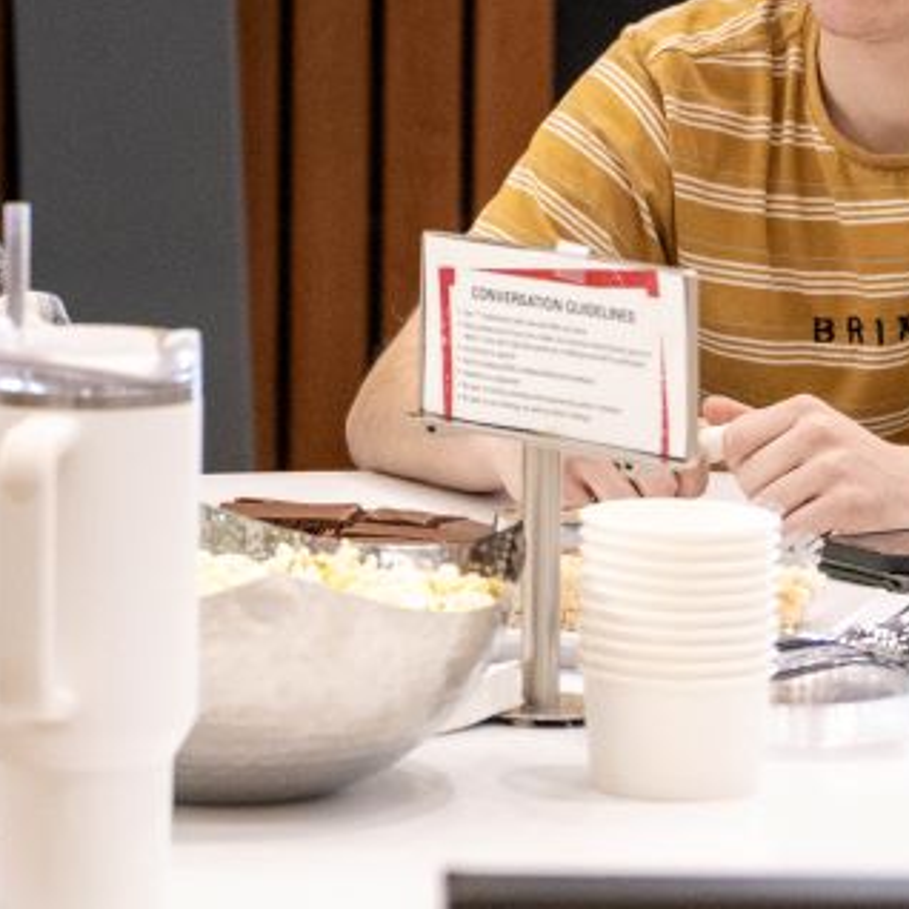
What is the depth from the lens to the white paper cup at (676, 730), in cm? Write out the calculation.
Edges: (587, 738), (764, 738)
Real size parallel to the image plane ≈ 10.2 cm
Size in the image = 764 − 587 = 177 px
Focal length ≈ 6150 px
Depth = focal length × real size / size in the image = 6150 × 10.2 / 177 = 354.4 cm
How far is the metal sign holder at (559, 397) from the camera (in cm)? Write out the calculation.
Edges: (556, 248), (556, 722)
Real size parallel to the image plane ≈ 28.3 cm
Size in the image = 722 − 248 = 474 px
Depth = focal length × real size / size in the image = 6150 × 28.3 / 474 = 367.2 cm
